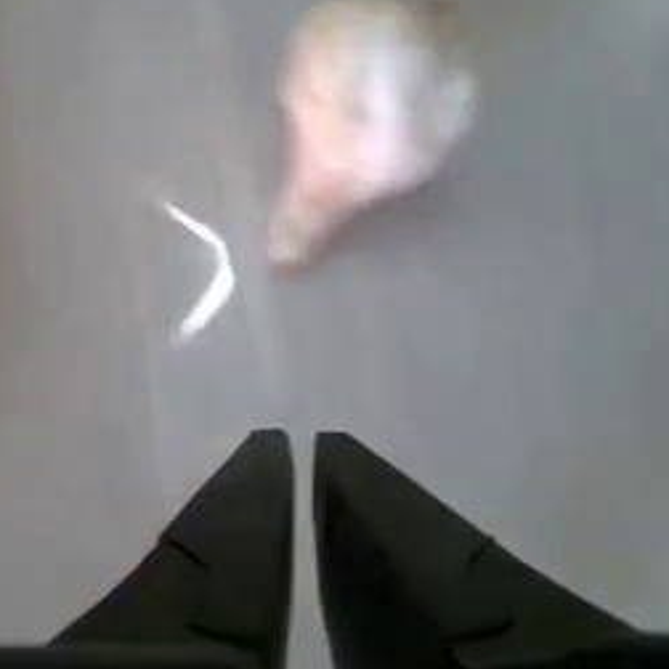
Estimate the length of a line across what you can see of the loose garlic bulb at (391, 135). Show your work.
Actual size ≈ 3.7 cm
Opposite edges: (288, 126), (457, 141)
Size in the image = sqrt((457 - 288)^2 + (141 - 126)^2) = 170 px
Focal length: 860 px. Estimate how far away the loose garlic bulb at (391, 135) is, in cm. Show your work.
Distance from the camera = focal length * actual size / size in the image = 860 * 3.7 / 170 = 18.7 cm
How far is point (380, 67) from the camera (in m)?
0.177
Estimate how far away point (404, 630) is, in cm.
6.7
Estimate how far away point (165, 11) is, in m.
0.228
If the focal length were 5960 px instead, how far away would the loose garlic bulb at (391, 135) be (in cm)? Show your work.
Distance from the camera = focal length * actual size / size in the image = 5960 * 3.7 / 170 = 129.7 cm
